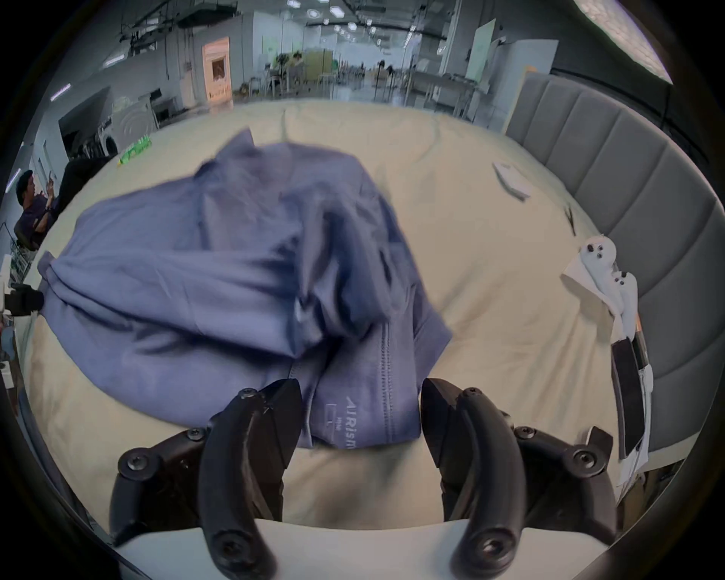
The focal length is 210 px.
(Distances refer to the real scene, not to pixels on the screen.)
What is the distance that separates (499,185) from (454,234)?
0.211 m

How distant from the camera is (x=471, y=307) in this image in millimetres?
159

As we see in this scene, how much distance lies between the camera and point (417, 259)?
0.180m

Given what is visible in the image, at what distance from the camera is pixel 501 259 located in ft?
0.637

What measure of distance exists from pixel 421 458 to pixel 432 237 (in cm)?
18.3

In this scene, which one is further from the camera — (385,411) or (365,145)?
(365,145)

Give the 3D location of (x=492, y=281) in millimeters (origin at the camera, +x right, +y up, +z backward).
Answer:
(121, 8, -176)

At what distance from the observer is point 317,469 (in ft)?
0.298

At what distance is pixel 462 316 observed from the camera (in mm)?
154

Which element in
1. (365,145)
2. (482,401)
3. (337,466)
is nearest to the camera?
(482,401)

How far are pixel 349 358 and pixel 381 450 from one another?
58 mm

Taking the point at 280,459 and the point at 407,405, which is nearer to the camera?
the point at 280,459

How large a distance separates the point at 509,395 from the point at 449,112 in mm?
4913

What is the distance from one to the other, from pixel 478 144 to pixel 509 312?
0.520 metres

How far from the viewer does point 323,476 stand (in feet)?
0.291

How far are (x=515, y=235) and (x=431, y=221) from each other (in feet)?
0.400

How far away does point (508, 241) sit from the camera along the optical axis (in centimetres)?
21.3

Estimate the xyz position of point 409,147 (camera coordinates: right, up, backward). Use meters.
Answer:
(0.084, 0.257, -0.327)

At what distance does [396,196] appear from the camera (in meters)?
0.229

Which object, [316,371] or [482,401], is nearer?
[482,401]

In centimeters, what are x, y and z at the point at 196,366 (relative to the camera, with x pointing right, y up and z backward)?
(-11.9, -5.4, -11.7)

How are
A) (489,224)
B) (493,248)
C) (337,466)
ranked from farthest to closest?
(489,224), (493,248), (337,466)

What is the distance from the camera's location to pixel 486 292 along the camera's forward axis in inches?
6.63
